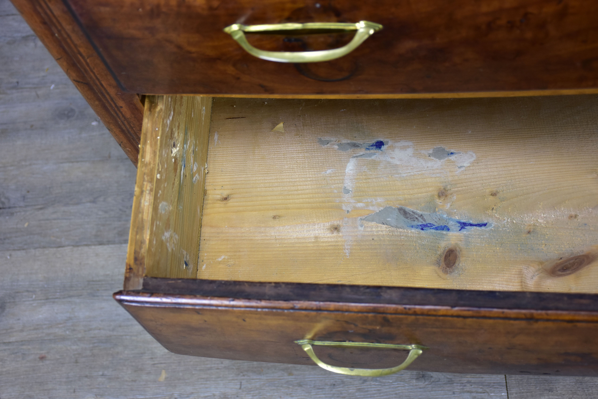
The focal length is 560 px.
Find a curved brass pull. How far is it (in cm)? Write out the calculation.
Pixel: (304, 29)
Edges: (227, 33), (381, 28)
Size in pixels = √((381 - 227)² + (33 - 28)²) = 154 px
Physical size ≈ 11.5 cm
Depth = focal length × physical size / size in pixels = 560 × 11.5 / 154 = 41.8 cm
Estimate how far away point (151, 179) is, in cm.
50.3
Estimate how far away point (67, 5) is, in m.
0.434
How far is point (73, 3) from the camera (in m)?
0.431
